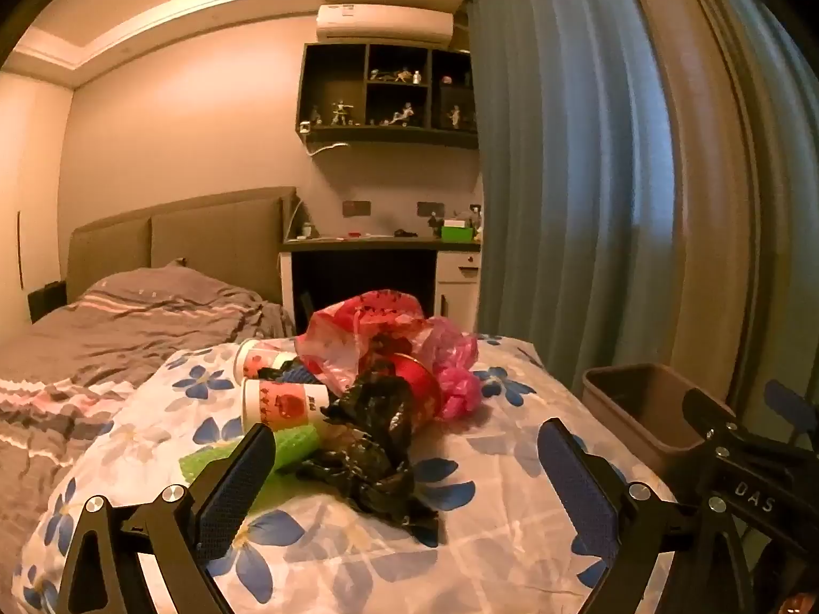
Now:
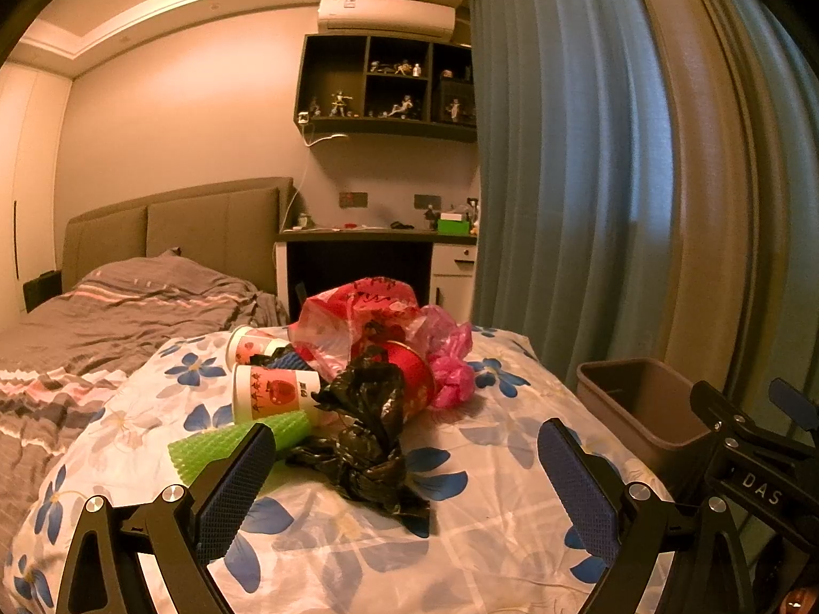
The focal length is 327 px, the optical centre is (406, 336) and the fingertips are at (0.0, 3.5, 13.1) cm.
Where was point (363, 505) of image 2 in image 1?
[373, 517]
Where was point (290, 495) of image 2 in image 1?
[300, 507]
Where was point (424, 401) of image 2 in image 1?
[431, 413]
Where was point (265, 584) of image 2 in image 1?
[277, 594]
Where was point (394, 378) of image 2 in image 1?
[401, 392]
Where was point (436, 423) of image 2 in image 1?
[444, 434]
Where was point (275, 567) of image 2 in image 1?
[287, 578]
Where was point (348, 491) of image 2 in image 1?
[358, 503]
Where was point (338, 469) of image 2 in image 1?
[348, 481]
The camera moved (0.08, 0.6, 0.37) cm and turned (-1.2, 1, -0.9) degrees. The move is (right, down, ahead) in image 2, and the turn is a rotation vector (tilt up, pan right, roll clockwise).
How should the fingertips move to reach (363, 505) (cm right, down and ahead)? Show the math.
Match in image 1: (373, 517)
Lens distortion: too large to triangulate
Depth ≈ 22.8 cm
Right of the camera ≈ -3.4 cm
Down from the camera ≈ 13.2 cm
Offset = (right, down, depth) - fingertips = (-3.4, 13.2, 22.8) - (0.0, 3.5, 13.1) = (-3.4, 9.7, 9.7) cm
Would the fingertips close on that exact spot? no
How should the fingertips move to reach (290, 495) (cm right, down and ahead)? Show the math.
Match in image 1: (300, 507)
Lens distortion: too large to triangulate
Depth ≈ 22.7 cm
Right of the camera ≈ -9.3 cm
Down from the camera ≈ 12.7 cm
Offset = (right, down, depth) - fingertips = (-9.3, 12.7, 22.7) - (0.0, 3.5, 13.1) = (-9.3, 9.2, 9.6) cm
Would the fingertips close on that exact spot? no
